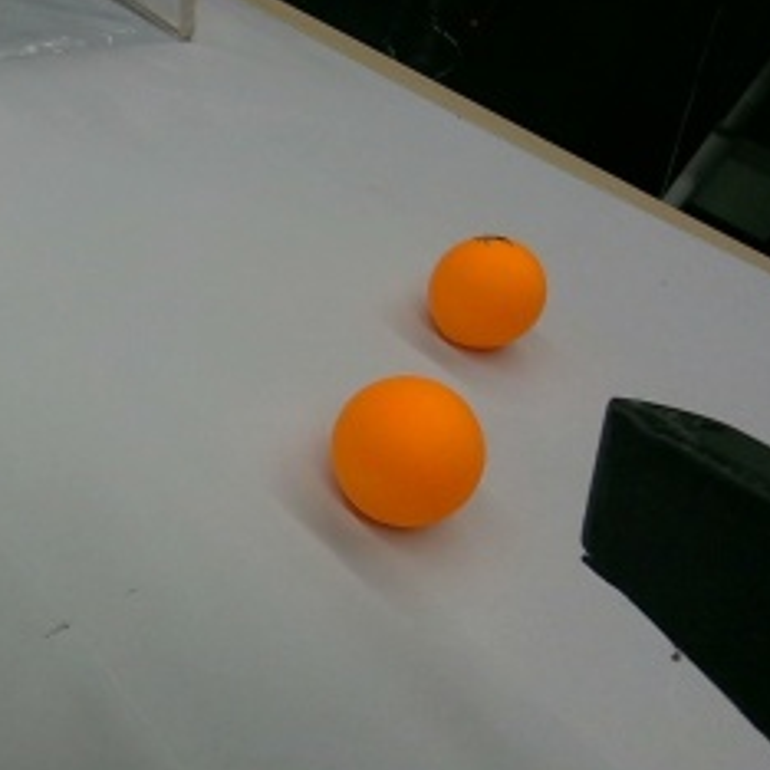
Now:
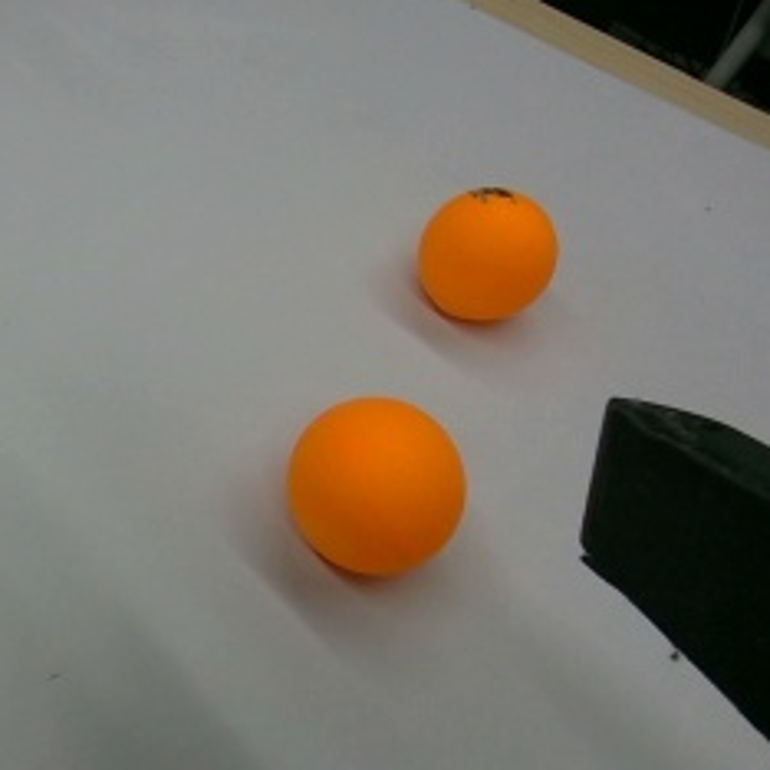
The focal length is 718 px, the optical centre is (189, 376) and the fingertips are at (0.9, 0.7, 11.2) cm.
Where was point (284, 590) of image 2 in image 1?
[326, 538]
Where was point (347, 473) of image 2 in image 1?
[386, 434]
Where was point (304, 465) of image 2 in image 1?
[348, 428]
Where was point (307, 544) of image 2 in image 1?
[346, 502]
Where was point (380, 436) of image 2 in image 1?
[415, 403]
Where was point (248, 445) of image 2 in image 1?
[289, 428]
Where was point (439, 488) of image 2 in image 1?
[466, 449]
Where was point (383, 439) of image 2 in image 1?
[418, 406]
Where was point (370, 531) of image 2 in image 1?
[408, 479]
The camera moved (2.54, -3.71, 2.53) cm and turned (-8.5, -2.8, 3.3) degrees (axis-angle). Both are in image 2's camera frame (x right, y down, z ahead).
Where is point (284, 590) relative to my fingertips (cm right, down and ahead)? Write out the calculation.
Same point in image 1: (326, 538)
Lens distortion: small
Corrected for the turn = (326, 538) rotated by (8.5, 2.8, -3.3) degrees = (365, 421)
Parallax in y = 421 - 590 = -169 px
Pixels from centre = 421 - 376 = 45 px
Depth = (focal length * move down - pixels from centre * move ahead) / parallax = (718 * (-3.71) - 45 * 2.53) / (-169) = (-2663.78 - 113.85) / (-169) = -2777.63 / (-169) = 16.4 cm
Right of the camera = (x - centre x) * depth / focal length = (284 - 189) * 16.4 / 718 = 2.2 cm
Down from the camera = (y - centre y) * depth / focal length = (590 - 376) * 16.4 / 718 = 4.9 cm
From the fingertips = (right, down, depth) - fingertips = (2.2, 4.9, 16.4) - (0.9, 0.7, 11.2) = (1.3, 4.2, 5.2) cm
Between the fingers? no
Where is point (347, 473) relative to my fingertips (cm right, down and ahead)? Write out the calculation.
Same point in image 1: (386, 434)
Lens distortion: small
Corrected for the turn = (386, 434) rotated by (8.5, 2.8, -3.3) degrees = (424, 315)
Parallax in y = 315 - 473 = -158 px
Pixels from centre = 315 - 376 = -61 px
Depth = (focal length * move down - pixels from centre * move ahead) / parallax = (718 * (-3.71) - (-61) * 2.53) / (-158) = (-2663.78 - (-154.33)) / (-158) = -2509.45 / (-158) = 15.9 cm
Right of the camera = (x - centre x) * depth / focal length = (347 - 189) * 15.9 / 718 = 3.5 cm
Down from the camera = (y - centre y) * depth / focal length = (473 - 376) * 15.9 / 718 = 2.1 cm
From the fingertips = (right, down, depth) - fingertips = (3.5, 2.1, 15.9) - (0.9, 0.7, 11.2) = (2.6, 1.4, 4.7) cm
Between the fingers? no
